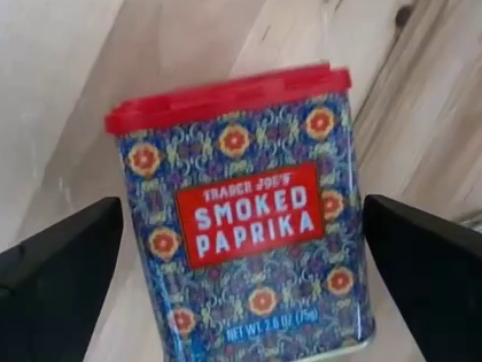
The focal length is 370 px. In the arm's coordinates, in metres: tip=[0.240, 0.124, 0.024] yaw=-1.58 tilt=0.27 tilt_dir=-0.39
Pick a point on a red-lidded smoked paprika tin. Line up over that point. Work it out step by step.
Red-lidded smoked paprika tin: at (243, 235)
Where the gripper would land: (245, 218)
Offset right in the image: about -0.004 m
Offset up in the image: about 0.001 m
Image right, in the arm's axes = (cos(yaw), sin(yaw)) = (cos(-1.58), sin(-1.58)) = (-0.009, -1.000)
Image up, in the arm's axes = (-sin(yaw), cos(yaw)) = (1.000, -0.009)
Move = offset right * image right + offset up * image up = -0.004 * (-0.009, -1.000) + 0.001 * (1.000, -0.009) = (0.001, 0.004) m
Goal = tip + move = (0.240, 0.124) + (0.001, 0.004) = (0.241, 0.128) m
Length of the move = sqrt(0.001^2 + 0.004^2) = 0.004 m
Already lined up (within 0.02 m)? 0.004 < 0.02, so yes
